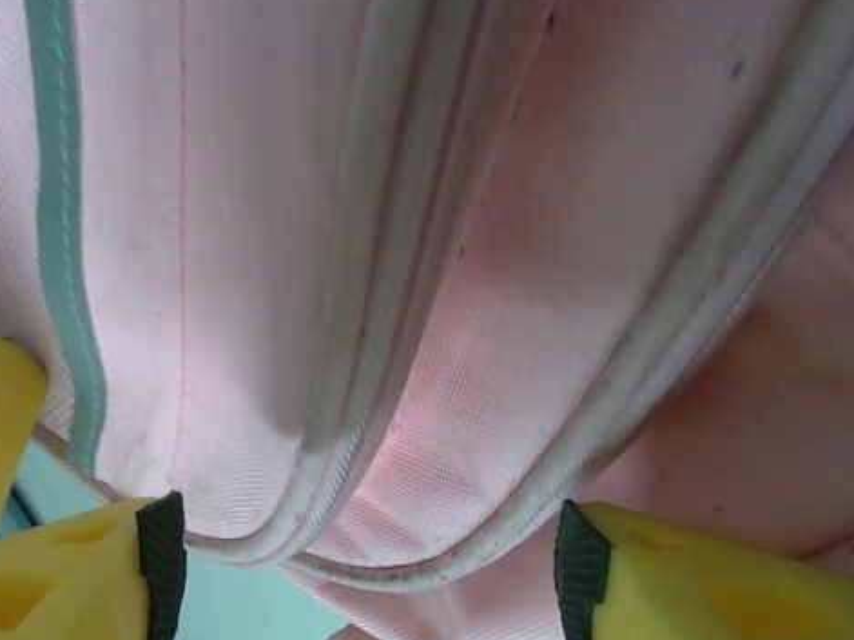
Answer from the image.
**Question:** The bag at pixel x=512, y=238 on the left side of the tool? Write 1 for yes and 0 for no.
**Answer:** 0

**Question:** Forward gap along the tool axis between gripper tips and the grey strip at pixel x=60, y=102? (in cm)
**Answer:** For the fingertips to be even with the grey strip at pixel x=60, y=102, the arm must advance 4.4 centimeters.

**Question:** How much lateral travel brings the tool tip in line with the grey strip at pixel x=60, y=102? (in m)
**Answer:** Relative to the jaws, the side-to-side position of the grey strip at pixel x=60, y=102 is 0.049 meters left.

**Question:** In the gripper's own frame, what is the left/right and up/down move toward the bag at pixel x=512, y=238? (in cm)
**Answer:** To line the gripper up with the bag at pixel x=512, y=238 in its own frame, it should move 1.8 centimeters right and 3.5 centimeters up.

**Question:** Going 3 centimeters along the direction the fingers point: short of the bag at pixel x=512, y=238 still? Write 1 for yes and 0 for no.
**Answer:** 0

